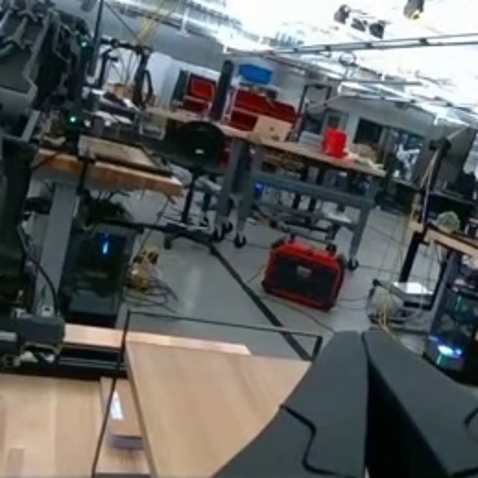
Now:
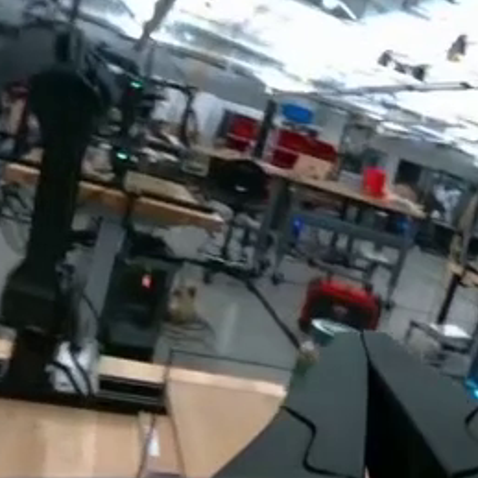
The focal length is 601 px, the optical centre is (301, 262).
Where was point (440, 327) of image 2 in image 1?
[402, 285]
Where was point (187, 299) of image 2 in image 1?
[148, 265]
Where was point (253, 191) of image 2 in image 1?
[212, 153]
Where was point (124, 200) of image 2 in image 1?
[78, 165]
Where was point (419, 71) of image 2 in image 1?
[377, 27]
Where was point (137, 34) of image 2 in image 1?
out of view
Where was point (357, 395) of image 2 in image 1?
on the gripper
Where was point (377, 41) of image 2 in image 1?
out of view
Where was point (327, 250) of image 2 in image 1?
[289, 211]
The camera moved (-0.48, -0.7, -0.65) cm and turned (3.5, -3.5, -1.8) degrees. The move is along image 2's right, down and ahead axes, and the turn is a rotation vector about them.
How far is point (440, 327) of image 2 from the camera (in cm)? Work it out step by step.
In image 1: (402, 285)
Lens distortion: small
With the camera's turn undone = (402, 285) rotated by (-3.5, 3.5, 1.8) degrees = (439, 326)
Disparity in x = 439 - 440 = -1 px, too small to triangulate
Estimated depth ≈ 451.4 cm
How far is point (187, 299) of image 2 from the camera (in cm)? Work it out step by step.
In image 1: (148, 265)
Lens distortion: small
With the camera's turn undone = (148, 265) rotated by (-3.5, 3.5, 1.8) degrees = (186, 297)
Disparity in y = 297 - 299 = -2 px, too small to triangulate
Estimated depth ≈ 364.1 cm
